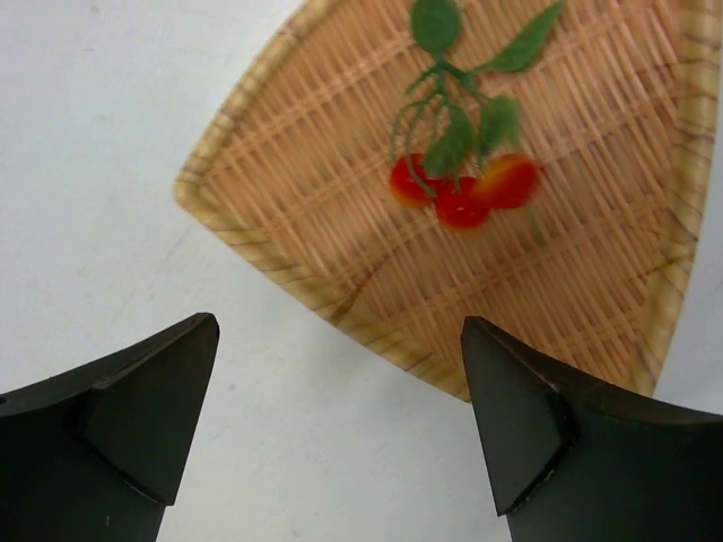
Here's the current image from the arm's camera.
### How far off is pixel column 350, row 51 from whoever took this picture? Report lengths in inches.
8 inches from the camera.

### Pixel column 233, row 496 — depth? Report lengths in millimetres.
Estimated at 309 millimetres.

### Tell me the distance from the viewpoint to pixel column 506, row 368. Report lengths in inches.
Depth: 4 inches.

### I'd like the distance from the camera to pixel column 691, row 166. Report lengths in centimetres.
Roughly 17 centimetres from the viewpoint.

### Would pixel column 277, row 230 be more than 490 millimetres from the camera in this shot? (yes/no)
no

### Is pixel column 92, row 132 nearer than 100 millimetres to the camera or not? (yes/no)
no

